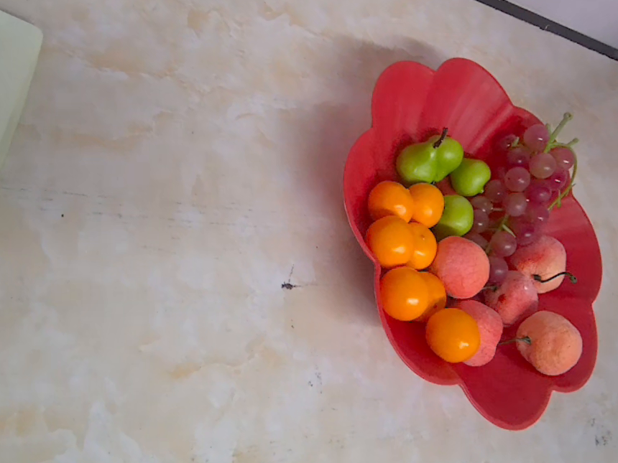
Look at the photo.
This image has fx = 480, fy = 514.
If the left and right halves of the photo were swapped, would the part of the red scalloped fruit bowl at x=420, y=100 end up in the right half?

no

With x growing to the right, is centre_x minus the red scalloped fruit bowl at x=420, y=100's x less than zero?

yes

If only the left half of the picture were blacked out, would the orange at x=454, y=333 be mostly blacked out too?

no

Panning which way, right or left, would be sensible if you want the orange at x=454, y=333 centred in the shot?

right

